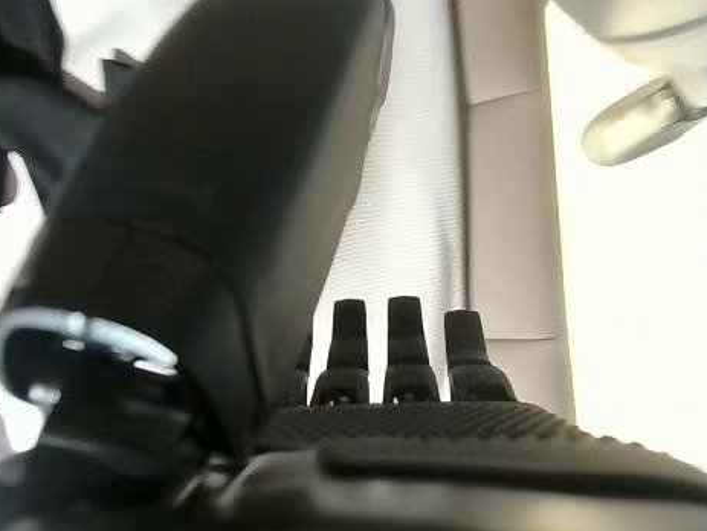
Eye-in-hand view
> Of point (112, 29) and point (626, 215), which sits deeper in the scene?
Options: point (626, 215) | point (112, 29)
point (626, 215)
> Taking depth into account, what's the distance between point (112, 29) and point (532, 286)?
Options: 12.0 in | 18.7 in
18.7 in
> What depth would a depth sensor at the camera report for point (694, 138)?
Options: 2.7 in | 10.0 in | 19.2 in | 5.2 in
19.2 in
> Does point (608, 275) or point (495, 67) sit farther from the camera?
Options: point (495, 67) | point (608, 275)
point (608, 275)
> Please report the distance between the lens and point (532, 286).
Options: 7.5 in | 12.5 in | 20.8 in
20.8 in
